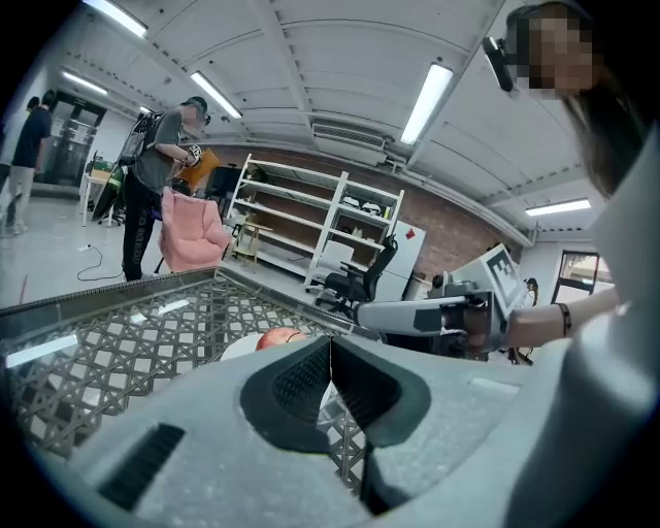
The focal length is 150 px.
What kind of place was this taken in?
An indoor workshop or lab space
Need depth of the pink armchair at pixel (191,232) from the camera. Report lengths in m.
approximately 1.33 m
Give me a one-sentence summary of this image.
A wide-angle gripper view of a workshop-like room, with a red and pale round item on a patterned table, a pink armchair, white shelves and several people around.
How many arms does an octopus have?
Eight
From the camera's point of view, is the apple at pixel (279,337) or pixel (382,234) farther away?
pixel (382,234)
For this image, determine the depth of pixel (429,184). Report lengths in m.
approximately 2.64 m
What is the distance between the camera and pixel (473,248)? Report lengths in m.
approximately 2.88 m
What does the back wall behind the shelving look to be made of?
It looks like reddish-brown brick.
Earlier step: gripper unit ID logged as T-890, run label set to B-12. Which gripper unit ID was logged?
T-890
